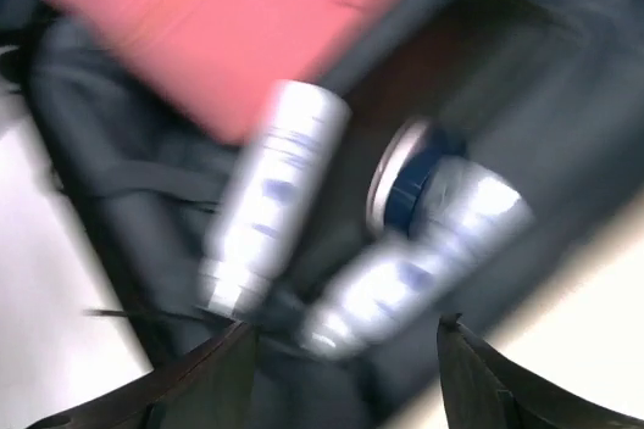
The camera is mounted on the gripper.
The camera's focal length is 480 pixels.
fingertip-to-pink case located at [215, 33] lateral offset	8 cm to the left
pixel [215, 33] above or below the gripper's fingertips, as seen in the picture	above
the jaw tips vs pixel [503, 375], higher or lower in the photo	higher
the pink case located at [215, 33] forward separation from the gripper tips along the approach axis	21 cm
